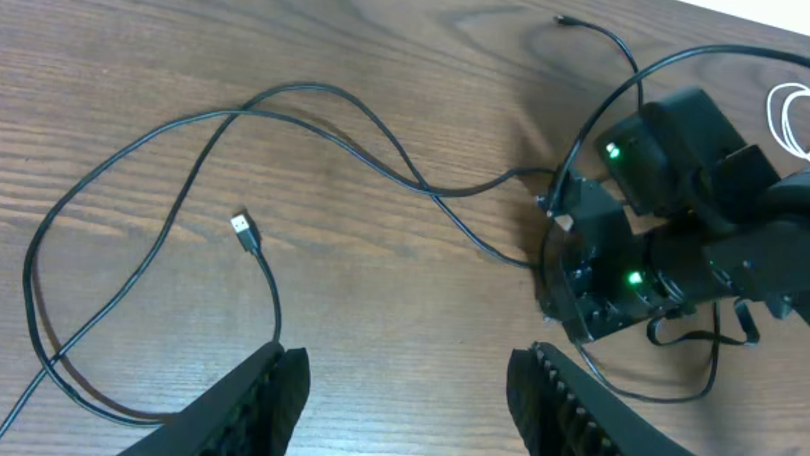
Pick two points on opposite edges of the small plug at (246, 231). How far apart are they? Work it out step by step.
True size ≈ 3.4 cm
Edges: (239, 214), (255, 251)
Apparent size = √((255 − 239)² + (251 − 214)²) = 40 px
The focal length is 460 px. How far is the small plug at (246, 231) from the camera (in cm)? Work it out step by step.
Distance from the camera = focal length × true size / apparent size = 460 × 3.4 / 40 = 39.1 cm
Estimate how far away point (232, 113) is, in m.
0.398
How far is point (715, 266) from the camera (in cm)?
23.6
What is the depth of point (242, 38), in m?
0.413
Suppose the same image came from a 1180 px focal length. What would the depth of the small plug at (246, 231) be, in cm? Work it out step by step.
Distance from the camera = focal length × true size / apparent size = 1180 × 3.4 / 40 = 100.3 cm
